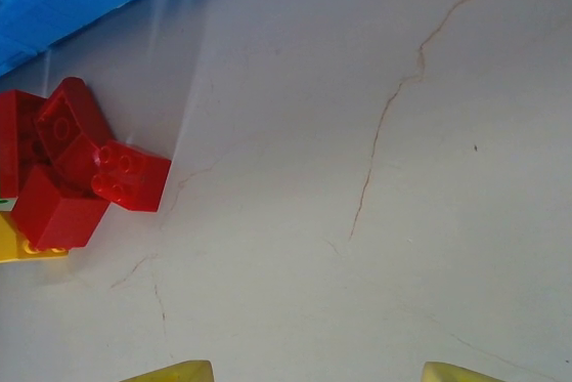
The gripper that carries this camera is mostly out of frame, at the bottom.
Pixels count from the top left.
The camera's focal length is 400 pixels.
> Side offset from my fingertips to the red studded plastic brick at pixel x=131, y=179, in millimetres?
99 mm to the left
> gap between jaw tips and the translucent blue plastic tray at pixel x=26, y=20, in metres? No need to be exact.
Approximately 0.24 m
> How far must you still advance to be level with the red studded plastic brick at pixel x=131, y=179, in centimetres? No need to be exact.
Approximately 13 cm
